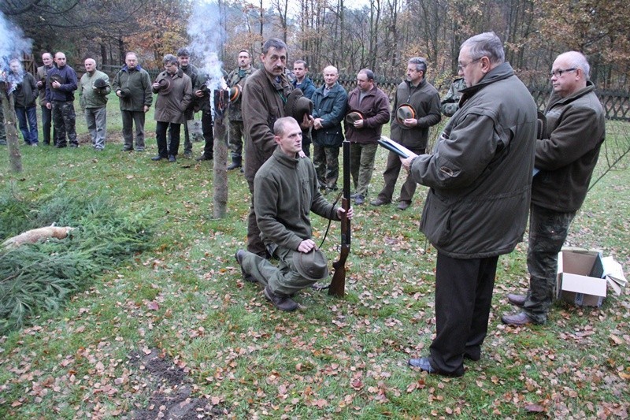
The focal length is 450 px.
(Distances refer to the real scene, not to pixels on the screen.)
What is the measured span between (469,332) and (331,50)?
27301 millimetres

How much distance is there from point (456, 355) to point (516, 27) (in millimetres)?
27743

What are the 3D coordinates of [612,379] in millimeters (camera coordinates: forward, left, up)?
(3549, -2321, -1322)

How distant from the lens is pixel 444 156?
2.87 metres

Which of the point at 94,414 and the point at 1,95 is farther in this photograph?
the point at 1,95

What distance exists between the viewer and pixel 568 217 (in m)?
3.91

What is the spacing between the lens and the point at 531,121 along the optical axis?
2908mm

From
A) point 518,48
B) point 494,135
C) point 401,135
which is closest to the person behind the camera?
point 494,135

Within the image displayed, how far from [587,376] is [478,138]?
2.25m

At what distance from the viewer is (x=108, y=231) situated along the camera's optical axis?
18.1ft

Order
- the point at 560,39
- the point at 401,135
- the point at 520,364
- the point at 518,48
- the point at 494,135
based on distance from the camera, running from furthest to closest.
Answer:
1. the point at 518,48
2. the point at 560,39
3. the point at 401,135
4. the point at 520,364
5. the point at 494,135

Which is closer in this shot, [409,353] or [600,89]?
[409,353]

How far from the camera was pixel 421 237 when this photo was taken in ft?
20.7

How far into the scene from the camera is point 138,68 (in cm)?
1027

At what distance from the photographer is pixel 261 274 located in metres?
4.58

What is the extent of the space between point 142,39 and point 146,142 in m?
19.3

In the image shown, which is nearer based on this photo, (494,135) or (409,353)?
(494,135)

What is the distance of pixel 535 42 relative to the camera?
23.2 metres

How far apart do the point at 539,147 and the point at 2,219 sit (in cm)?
602

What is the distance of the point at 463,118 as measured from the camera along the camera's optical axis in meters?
2.89

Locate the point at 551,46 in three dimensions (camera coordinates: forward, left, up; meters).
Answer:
(24.47, -12.74, 8.77)

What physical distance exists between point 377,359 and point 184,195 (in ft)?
16.6

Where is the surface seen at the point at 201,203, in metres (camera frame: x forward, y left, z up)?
(7.34, 1.84, 0.10)
